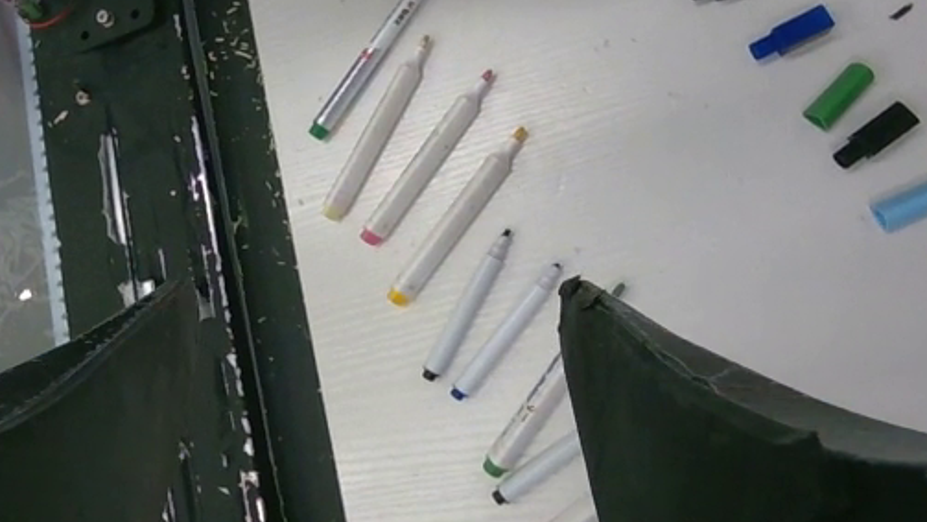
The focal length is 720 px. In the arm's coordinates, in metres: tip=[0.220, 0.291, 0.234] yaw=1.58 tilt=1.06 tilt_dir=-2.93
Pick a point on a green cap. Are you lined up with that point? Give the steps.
Green cap: at (856, 78)
Spot straight below the gripper: (526, 300)
Offset right in the image ≈ 0.148 m
Offset up in the image ≈ 0.097 m
Image right, in the arm's axes = (cos(yaw), sin(yaw)) = (cos(1.58), sin(1.58)) = (-0.009, 1.000)
Image up, in the arm's axes = (-sin(yaw), cos(yaw)) = (-1.000, -0.009)
Move = offset right · image right + offset up · image up = 0.148 · (-0.009, 1.000) + 0.097 · (-1.000, -0.009) = (-0.098, 0.147) m
Target = tip + move = (0.220, 0.291) + (-0.098, 0.147) = (0.122, 0.438) m
Distance to move = √((-0.098)² + 0.147²) = 0.177 m
Lined up (within 0.02 m)? 0.177 ≥ 0.02, so no
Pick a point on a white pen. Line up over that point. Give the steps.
White pen: at (406, 82)
Spot straight below the gripper: (526, 300)
Offset right in the image ≈ -0.061 m
Offset up in the image ≈ 0.117 m
Image right, in the arm's axes = (cos(yaw), sin(yaw)) = (cos(1.58), sin(1.58)) = (-0.009, 1.000)
Image up, in the arm's axes = (-sin(yaw), cos(yaw)) = (-1.000, -0.009)
Move = offset right · image right + offset up · image up = -0.061 · (-0.009, 1.000) + 0.117 · (-1.000, -0.009) = (-0.116, -0.062) m
Target = tip + move = (0.220, 0.291) + (-0.116, -0.062) = (0.104, 0.229) m
Distance to move = √((-0.116)² + (-0.062)²) = 0.132 m
Lined up before the move (within 0.02 m)? 0.132 ≥ 0.02, so no
